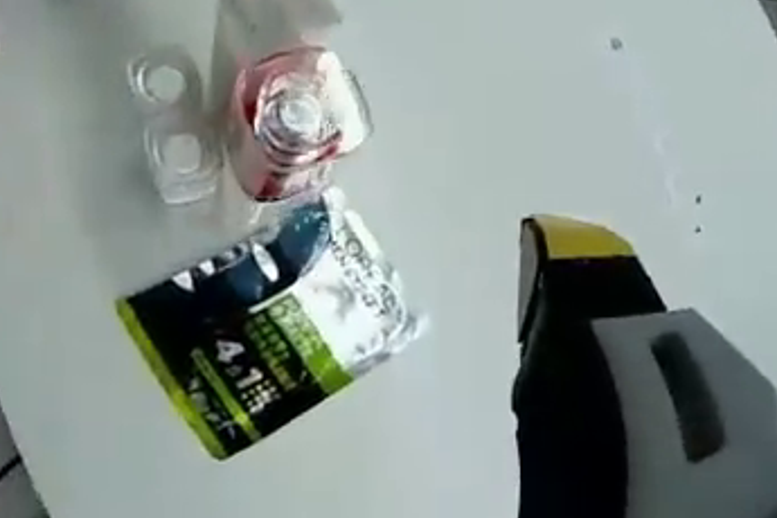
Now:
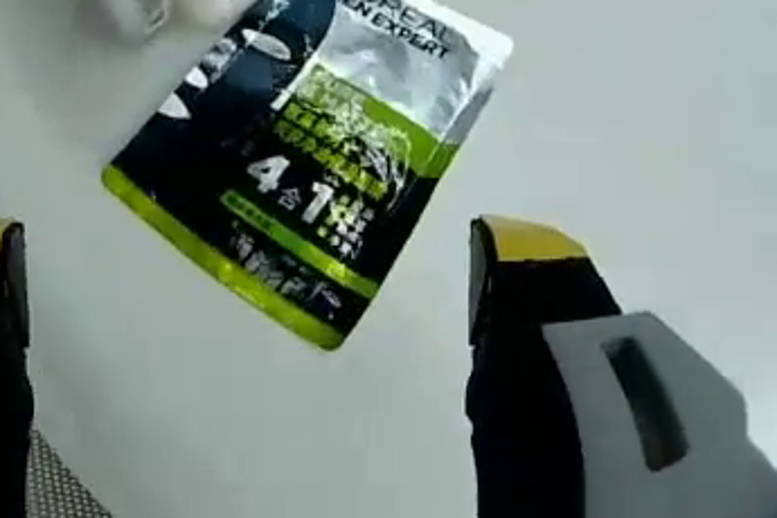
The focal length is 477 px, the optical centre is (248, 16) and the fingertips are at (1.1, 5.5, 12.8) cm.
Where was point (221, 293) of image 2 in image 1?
[168, 405]
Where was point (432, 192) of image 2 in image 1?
[322, 400]
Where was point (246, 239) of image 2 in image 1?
[196, 381]
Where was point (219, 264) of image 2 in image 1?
[174, 389]
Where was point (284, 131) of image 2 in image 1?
[249, 329]
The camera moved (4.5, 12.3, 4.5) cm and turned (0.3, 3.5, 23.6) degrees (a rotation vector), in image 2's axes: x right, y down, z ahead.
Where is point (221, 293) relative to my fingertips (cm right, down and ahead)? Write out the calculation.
Same point in image 1: (168, 405)
Lens distortion: too large to triangulate
Depth by eye ≈ 15.7 cm
Right of the camera ≈ -1.0 cm
Down from the camera ≈ 10.4 cm
From the fingertips = (right, down, depth) − fingertips = (-1.0, 10.4, 15.7) − (1.1, 5.5, 12.8) = (-2.1, 4.9, 2.9) cm
Would closing now pinch that exact spot? no
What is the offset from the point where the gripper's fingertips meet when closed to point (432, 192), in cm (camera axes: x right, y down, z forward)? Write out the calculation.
Same point in image 1: (322, 400)
Lens distortion: too large to triangulate
Depth by eye ≈ 17.1 cm
Right of the camera ≈ 7.3 cm
Down from the camera ≈ 7.0 cm
From the fingertips = (right, down, depth) − fingertips = (7.3, 7.0, 17.1) − (1.1, 5.5, 12.8) = (6.2, 1.5, 4.3) cm
Would closing now pinch that exact spot? no
